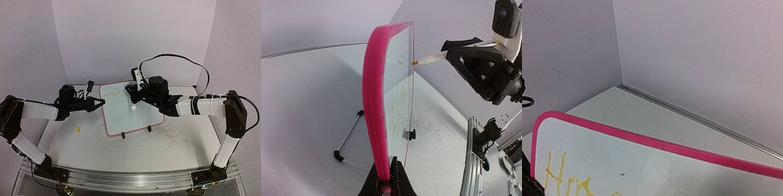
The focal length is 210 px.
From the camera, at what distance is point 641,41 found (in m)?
0.659

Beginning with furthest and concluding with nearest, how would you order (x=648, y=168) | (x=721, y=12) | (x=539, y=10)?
(x=539, y=10) > (x=721, y=12) > (x=648, y=168)

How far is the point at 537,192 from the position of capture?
163 mm

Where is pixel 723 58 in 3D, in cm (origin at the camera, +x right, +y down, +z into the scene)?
(17.5, -9.8, 49.2)

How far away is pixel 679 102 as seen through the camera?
2.152ft

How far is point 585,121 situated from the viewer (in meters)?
0.152

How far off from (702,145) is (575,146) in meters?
0.386

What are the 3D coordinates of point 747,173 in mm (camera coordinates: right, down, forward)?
(57, 44, 111)

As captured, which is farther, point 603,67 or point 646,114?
point 603,67

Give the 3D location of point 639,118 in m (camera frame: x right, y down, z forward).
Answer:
(-0.038, 0.058, 0.589)

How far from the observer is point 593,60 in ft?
2.267

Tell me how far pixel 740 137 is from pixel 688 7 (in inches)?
14.06

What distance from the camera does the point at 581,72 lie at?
2.188 feet

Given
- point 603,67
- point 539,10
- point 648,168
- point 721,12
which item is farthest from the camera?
point 603,67

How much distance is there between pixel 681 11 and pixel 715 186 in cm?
48.7

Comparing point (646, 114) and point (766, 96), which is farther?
point (646, 114)

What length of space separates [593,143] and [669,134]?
15.34 inches

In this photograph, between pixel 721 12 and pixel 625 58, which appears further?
pixel 625 58

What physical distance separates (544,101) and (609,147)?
54.5 centimetres

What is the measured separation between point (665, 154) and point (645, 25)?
1.824ft

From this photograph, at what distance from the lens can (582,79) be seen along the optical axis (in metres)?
0.679

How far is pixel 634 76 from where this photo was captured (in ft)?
2.487

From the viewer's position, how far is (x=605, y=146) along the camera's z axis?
0.145 metres
